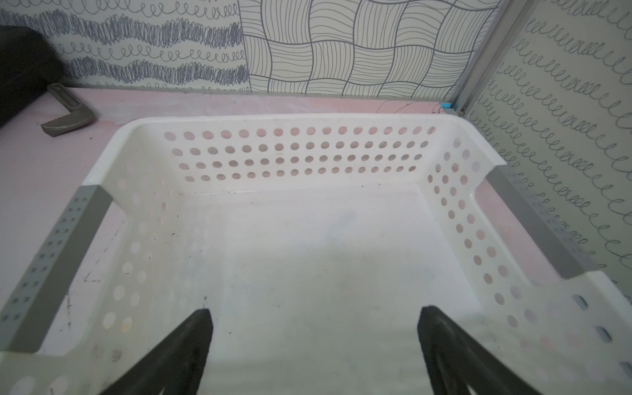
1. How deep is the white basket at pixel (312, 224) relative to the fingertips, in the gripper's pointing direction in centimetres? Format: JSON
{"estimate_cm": 12.5}
